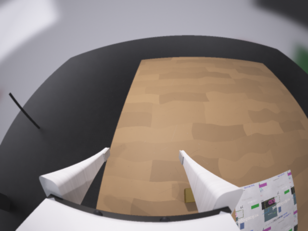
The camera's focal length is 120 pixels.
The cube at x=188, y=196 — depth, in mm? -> about 191 mm
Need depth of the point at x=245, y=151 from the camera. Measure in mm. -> about 249 mm
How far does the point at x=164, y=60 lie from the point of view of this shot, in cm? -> about 63.0 cm
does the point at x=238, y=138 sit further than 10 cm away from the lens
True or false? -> true
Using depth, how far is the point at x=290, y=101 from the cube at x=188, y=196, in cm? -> about 61.4 cm
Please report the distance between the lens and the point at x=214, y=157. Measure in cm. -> about 26.0 cm
